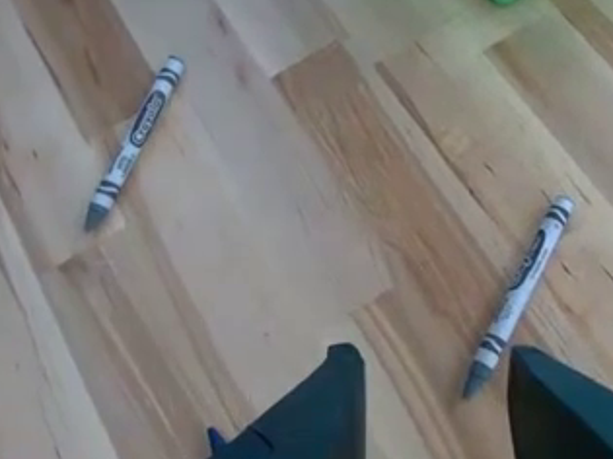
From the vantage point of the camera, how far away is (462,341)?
242 millimetres

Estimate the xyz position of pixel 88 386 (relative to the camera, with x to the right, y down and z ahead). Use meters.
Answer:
(-0.086, 0.063, 0.262)

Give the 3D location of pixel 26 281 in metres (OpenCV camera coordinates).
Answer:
(-0.119, 0.023, 0.286)

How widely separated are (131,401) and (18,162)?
128 millimetres

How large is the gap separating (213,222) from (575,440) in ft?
0.730

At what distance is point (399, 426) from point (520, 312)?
0.214ft

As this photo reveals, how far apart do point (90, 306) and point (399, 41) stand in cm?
18.3

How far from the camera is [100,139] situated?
12.10 inches

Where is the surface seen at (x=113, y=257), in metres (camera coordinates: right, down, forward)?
(-0.081, 0.013, 0.283)

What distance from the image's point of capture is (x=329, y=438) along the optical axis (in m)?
0.071

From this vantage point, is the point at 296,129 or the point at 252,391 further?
the point at 296,129

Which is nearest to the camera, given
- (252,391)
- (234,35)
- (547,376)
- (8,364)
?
(547,376)

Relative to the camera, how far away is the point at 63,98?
0.320 m

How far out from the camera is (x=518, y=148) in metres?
0.270

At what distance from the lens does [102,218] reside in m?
0.290

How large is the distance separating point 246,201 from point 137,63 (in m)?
0.095

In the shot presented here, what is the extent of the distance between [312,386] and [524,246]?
0.620 ft

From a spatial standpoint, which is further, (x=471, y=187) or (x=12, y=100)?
(x=12, y=100)

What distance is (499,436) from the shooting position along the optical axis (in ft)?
0.742

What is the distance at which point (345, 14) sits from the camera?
31.2cm

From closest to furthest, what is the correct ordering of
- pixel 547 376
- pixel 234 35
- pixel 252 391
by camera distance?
pixel 547 376
pixel 252 391
pixel 234 35

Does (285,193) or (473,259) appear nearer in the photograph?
(473,259)

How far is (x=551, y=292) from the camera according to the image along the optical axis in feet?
0.798
